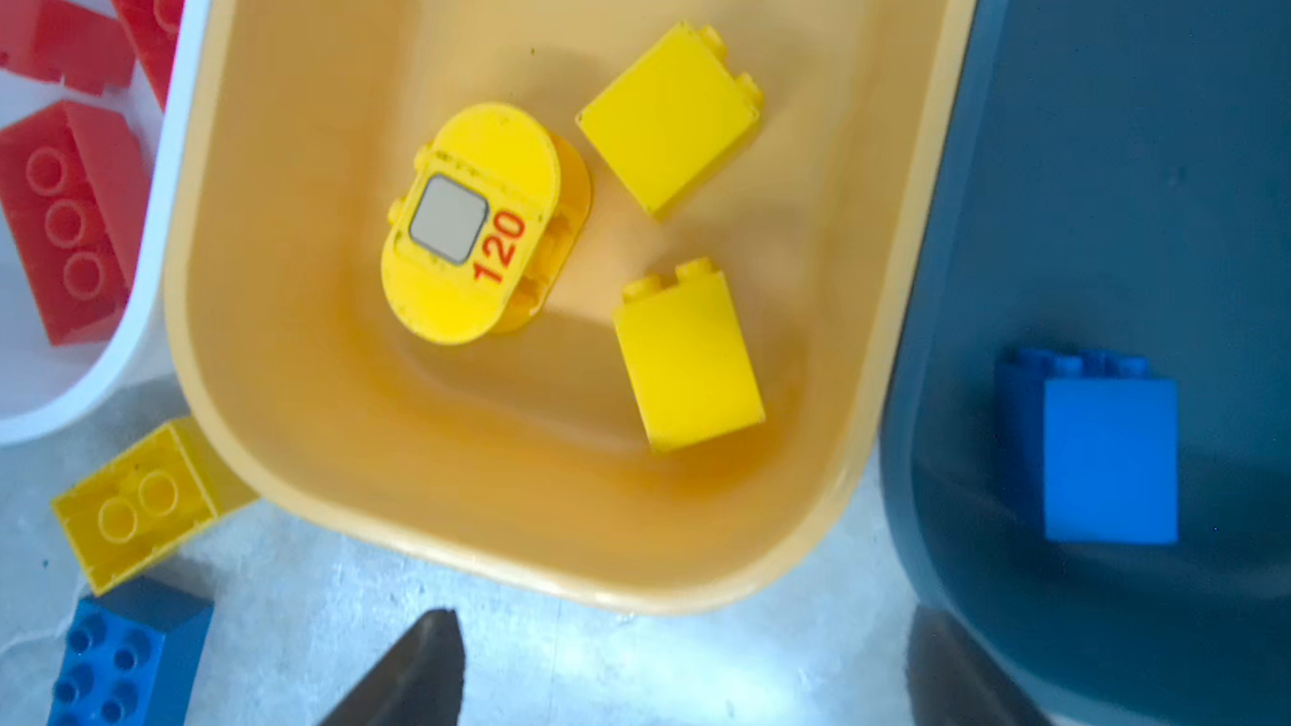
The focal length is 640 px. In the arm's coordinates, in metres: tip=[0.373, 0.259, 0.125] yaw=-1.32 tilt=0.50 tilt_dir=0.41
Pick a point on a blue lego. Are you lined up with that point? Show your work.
Blue lego: pixel (1085, 409)
Where the gripper would land: (706, 489)
Offset right in the image ~ 0.096 m
Offset up in the image ~ 0.021 m
Image right, in the arm's axes = (cos(yaw), sin(yaw)) = (cos(-1.32), sin(-1.32)) = (0.248, -0.969)
Image up, in the arm's axes = (-sin(yaw), cos(yaw)) = (0.969, 0.248)
Move = offset right * image right + offset up * image up = 0.096 * (0.248, -0.969) + 0.021 * (0.969, 0.248) = (0.044, -0.088) m
New position = tip + move = (0.373, 0.259) + (0.044, -0.088) = (0.417, 0.171) m
Distance to move = sqrt(0.044**2 + (-0.088)**2) = 0.098 m
Lined up (within 0.02 m)? 0.098 >= 0.02, so no
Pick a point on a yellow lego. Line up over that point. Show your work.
Yellow lego: pixel (672, 120)
Where the gripper would land: (706, 489)
Offset right in the image ~ -0.008 m
Offset up in the image ~ 0.091 m
Image right, in the arm's axes = (cos(yaw), sin(yaw)) = (cos(-1.32), sin(-1.32)) = (0.248, -0.969)
Image up, in the arm's axes = (-sin(yaw), cos(yaw)) = (0.969, 0.248)
Move = offset right * image right + offset up * image up = -0.008 * (0.248, -0.969) + 0.091 * (0.969, 0.248) = (0.086, 0.030) m
New position = tip + move = (0.373, 0.259) + (0.086, 0.030) = (0.459, 0.289) m
Distance to move = sqrt(0.086**2 + 0.030**2) = 0.091 m
Lined up to begin with (within 0.02 m)? 0.091 >= 0.02, so no
